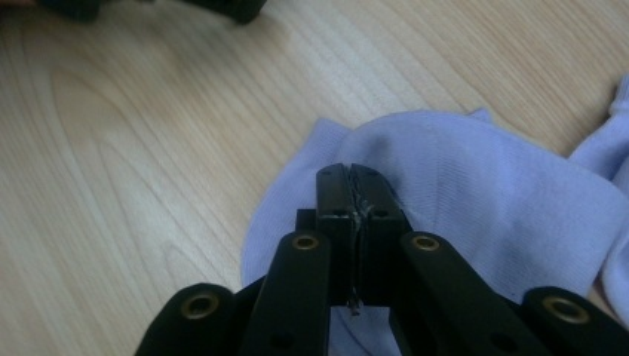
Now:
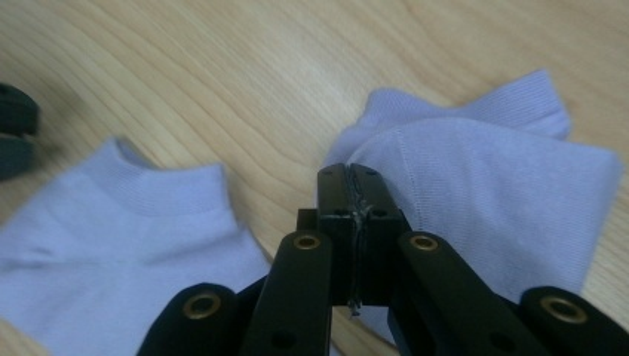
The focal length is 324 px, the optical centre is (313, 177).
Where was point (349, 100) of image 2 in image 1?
[582, 75]
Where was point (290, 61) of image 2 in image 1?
[514, 22]
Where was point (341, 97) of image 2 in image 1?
[574, 71]
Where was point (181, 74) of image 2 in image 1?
[391, 17]
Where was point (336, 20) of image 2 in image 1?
out of view
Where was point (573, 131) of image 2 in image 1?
out of view
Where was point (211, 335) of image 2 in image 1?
on the gripper
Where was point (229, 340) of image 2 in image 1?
on the gripper
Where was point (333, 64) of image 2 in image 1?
[563, 33]
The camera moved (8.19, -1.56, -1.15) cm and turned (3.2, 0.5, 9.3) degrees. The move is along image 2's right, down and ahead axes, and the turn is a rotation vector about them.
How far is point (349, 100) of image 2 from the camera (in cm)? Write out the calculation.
In image 1: (582, 75)
Lens distortion: small
Without the rotation = (582, 75) rotated by (-3.2, -0.5, -9.3) degrees = (554, 55)
Parallax in x = 554 - 349 = 205 px
Pixels from centre = 554 - 313 = 241 px
Depth = (focal length · move right - pixels from centre · move ahead) / parallax = (324 · 8.19 - 241 · (-1.15)) / 205 = (2653.56 - (-277.15)) / 205 = 2930.71 / 205 = 14.3 cm
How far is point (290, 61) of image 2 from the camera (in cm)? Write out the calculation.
In image 1: (514, 22)
Lens distortion: small
Without the rotation = (514, 22) rotated by (-3.2, -0.5, -9.3) degrees = (479, 15)
Parallax in x = 479 - 290 = 189 px
Pixels from centre = 479 - 313 = 166 px
Depth = (focal length · move right - pixels from centre · move ahead) / parallax = (324 · 8.19 - 166 · (-1.15)) / 189 = (2653.56 - (-190.9)) / 189 = 2844.46 / 189 = 15.1 cm
